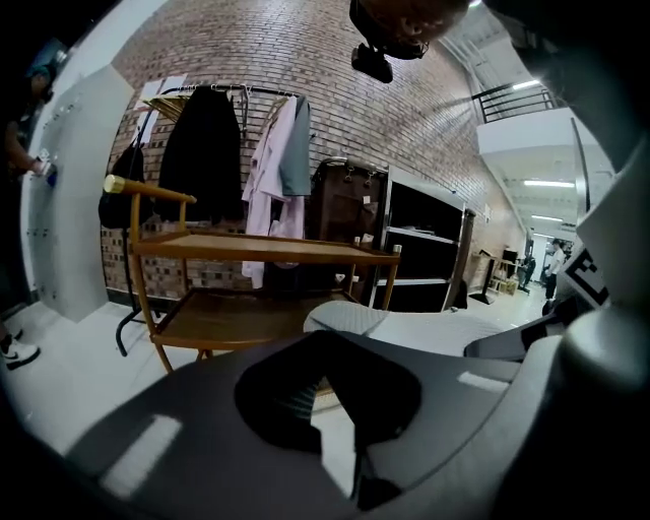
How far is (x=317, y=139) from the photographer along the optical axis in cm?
94.4

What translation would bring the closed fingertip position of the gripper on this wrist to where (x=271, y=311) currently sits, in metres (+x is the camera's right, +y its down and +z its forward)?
(-0.189, 0.130, 0.380)

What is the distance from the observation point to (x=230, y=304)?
47.7cm

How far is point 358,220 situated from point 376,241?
156mm

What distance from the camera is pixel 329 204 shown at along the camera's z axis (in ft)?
2.245

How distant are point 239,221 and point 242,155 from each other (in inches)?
17.40

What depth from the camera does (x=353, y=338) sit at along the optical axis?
0.087m

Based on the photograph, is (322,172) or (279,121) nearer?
(279,121)

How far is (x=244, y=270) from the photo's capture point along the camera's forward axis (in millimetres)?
696

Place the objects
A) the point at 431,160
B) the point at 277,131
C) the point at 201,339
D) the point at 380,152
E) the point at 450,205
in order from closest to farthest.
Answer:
the point at 201,339 < the point at 277,131 < the point at 450,205 < the point at 380,152 < the point at 431,160

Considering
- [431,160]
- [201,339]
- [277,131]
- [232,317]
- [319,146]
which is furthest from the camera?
[431,160]

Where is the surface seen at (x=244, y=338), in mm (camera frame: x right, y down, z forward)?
(-206, 209, 339)

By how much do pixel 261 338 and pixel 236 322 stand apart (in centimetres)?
10.7

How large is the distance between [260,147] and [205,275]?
2.984ft

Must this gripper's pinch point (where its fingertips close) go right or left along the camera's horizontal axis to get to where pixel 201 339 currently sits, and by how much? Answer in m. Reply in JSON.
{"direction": "left", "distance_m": 0.311}

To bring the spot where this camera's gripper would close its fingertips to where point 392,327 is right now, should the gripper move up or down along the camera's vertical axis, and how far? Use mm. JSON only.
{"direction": "down", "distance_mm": 46}

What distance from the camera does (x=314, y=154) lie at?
965 mm

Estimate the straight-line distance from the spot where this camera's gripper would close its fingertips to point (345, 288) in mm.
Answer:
601

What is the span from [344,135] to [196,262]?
1423 mm

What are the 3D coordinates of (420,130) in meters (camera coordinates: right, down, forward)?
(1.040, -1.376, 1.208)

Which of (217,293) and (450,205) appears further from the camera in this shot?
(450,205)

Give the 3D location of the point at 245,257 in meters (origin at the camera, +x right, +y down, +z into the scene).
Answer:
(-0.146, 0.000, 0.262)

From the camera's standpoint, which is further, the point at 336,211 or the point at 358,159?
the point at 358,159

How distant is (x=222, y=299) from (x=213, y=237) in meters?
0.234

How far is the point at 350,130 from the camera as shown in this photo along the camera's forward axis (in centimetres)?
100.0

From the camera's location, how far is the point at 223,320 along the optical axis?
388mm

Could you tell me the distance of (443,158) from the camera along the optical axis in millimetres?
1388
